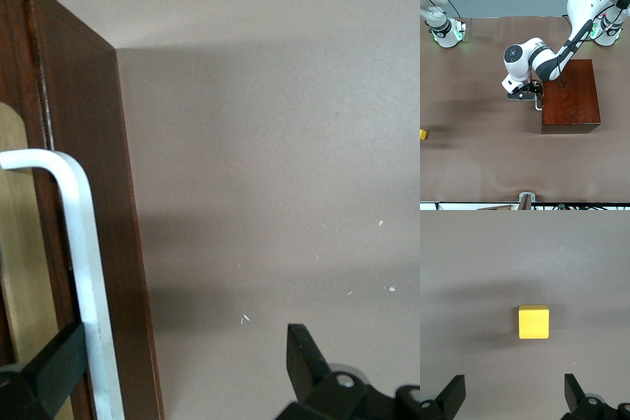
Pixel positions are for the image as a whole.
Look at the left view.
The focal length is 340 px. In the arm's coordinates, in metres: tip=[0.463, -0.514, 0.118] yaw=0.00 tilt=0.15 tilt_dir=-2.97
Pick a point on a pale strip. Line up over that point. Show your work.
Pale strip: at (3, 254)
Spot straight below the gripper: (218, 268)
Offset right in the image: about -0.066 m
Offset up in the image: about 0.050 m
Image right, in the arm's axes = (cos(yaw), sin(yaw)) = (cos(0.00), sin(0.00)) = (1.000, 0.000)
Image up, in the arm's axes = (-sin(yaw), cos(yaw)) = (0.000, 1.000)
Move = offset right * image right + offset up * image up = -0.066 * (1.000, 0.000) + 0.050 * (0.000, 1.000) = (-0.066, 0.050) m
Goal = tip + move = (0.463, -0.514) + (-0.066, 0.050) = (0.397, -0.464) m
Distance to move = sqrt((-0.066)^2 + 0.050^2) = 0.083 m
Lined up before moving (within 0.02 m)? 0.083 >= 0.02, so no
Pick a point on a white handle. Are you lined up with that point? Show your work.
White handle: at (82, 263)
Spot straight below the gripper: (218, 268)
Offset right in the image: about -0.036 m
Offset up in the image: about 0.045 m
Image right, in the arm's axes = (cos(yaw), sin(yaw)) = (cos(0.00), sin(0.00)) = (1.000, 0.000)
Image up, in the arm's axes = (-sin(yaw), cos(yaw)) = (0.000, 1.000)
Move = offset right * image right + offset up * image up = -0.036 * (1.000, 0.000) + 0.045 * (0.000, 1.000) = (-0.036, 0.045) m
Goal = tip + move = (0.463, -0.514) + (-0.036, 0.045) = (0.427, -0.469) m
Distance to move = sqrt((-0.036)^2 + 0.045^2) = 0.058 m
Lined up (within 0.02 m)? 0.058 >= 0.02, so no
